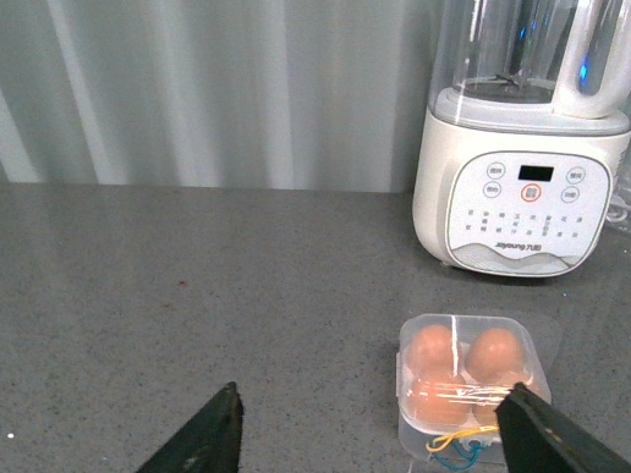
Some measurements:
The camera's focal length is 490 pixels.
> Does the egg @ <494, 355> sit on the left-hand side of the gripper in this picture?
no
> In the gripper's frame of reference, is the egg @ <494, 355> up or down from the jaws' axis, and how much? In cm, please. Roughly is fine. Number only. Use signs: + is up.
-14
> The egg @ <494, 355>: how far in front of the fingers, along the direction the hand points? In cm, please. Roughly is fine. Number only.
21
